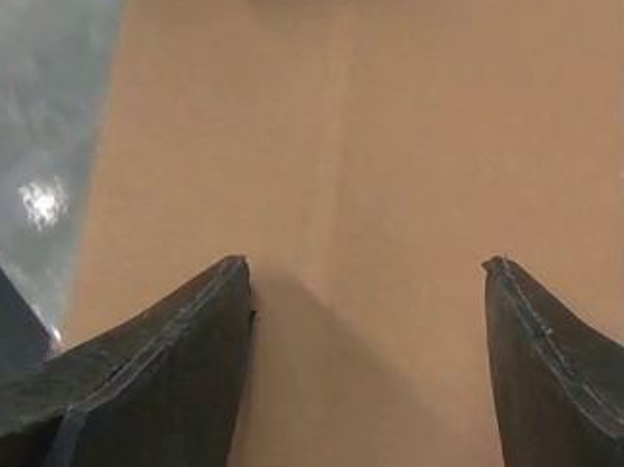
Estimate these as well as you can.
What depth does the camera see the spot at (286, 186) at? Around 16.9 centimeters
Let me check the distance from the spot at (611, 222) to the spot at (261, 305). Around 10.3 centimeters
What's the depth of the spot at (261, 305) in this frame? Around 16.4 centimeters
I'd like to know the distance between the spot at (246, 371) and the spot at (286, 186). Around 4.0 centimeters
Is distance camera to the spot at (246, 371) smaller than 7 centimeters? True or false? False
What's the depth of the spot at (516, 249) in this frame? Around 18.9 centimeters
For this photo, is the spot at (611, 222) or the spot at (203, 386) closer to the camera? The spot at (203, 386)
